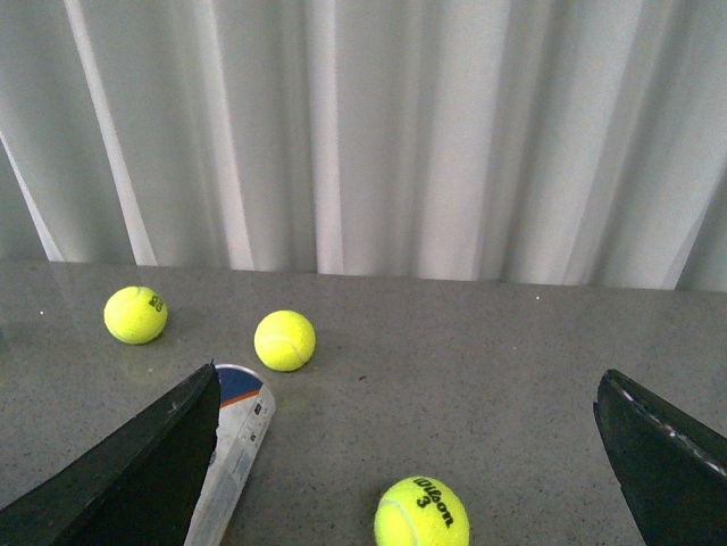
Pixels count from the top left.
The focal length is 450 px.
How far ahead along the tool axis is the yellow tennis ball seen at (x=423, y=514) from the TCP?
about 103 millimeters

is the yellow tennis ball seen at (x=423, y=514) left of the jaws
no

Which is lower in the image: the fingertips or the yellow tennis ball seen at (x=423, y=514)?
the yellow tennis ball seen at (x=423, y=514)

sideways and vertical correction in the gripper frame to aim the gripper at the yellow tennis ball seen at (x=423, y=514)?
right 31 millimeters / down 214 millimeters

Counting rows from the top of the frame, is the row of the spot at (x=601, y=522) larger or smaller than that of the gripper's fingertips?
larger

